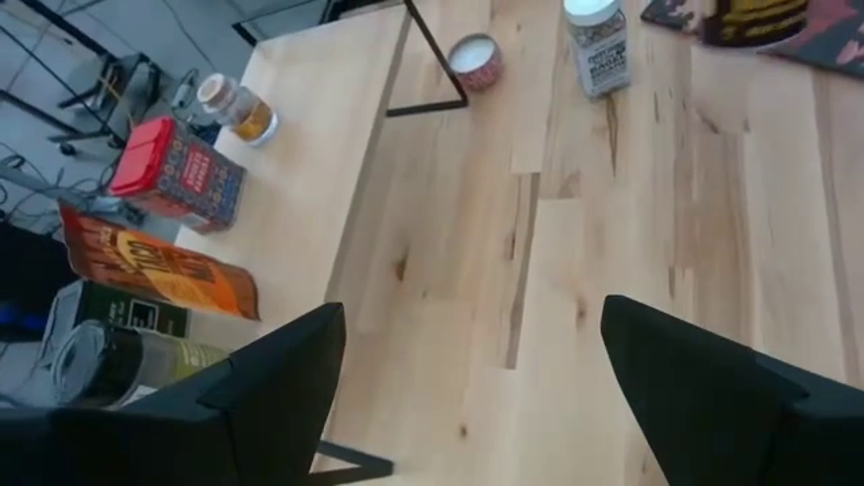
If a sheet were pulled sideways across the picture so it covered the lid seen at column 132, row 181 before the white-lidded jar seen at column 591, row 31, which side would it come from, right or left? Left.
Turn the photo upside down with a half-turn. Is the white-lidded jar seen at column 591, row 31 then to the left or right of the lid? Left.
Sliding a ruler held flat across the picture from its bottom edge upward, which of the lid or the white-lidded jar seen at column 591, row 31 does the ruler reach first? The lid.
